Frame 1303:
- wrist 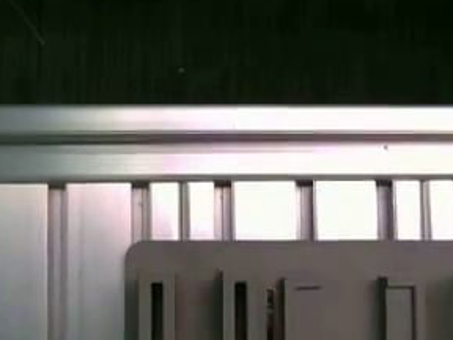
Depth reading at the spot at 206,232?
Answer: Roughly 0.297 m.
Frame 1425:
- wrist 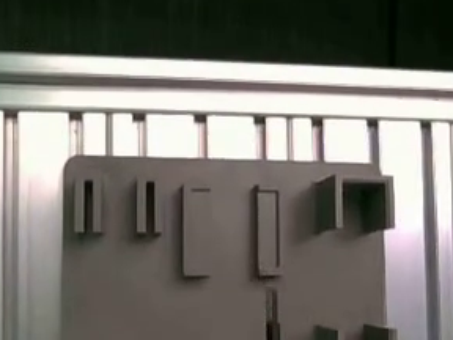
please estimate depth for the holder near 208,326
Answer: The holder near 208,326 sits about 0.383 m away.
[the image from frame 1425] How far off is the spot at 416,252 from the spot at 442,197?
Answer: Roughly 0.044 m.
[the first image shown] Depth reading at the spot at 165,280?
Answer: Maybe 0.274 m.
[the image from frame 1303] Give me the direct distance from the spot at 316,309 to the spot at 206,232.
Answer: I get 0.063 m.
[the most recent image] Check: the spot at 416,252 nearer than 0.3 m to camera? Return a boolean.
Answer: false
